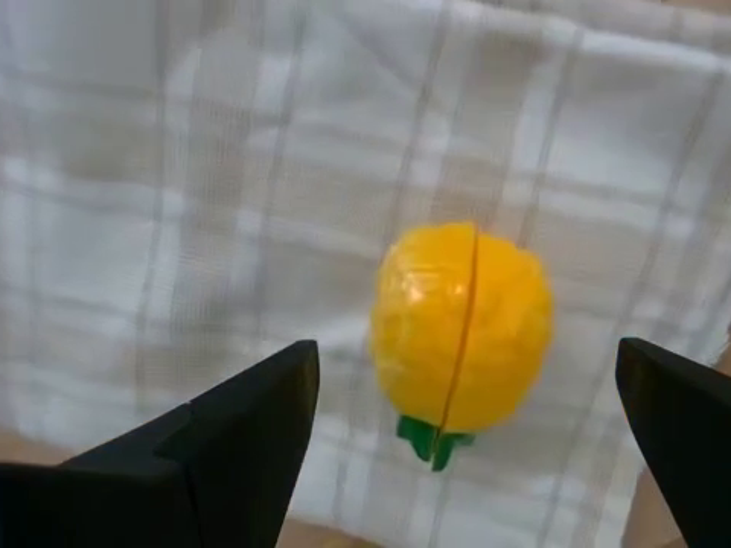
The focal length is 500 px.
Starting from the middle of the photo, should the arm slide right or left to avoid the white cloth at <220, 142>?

right

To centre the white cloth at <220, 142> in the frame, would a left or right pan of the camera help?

left

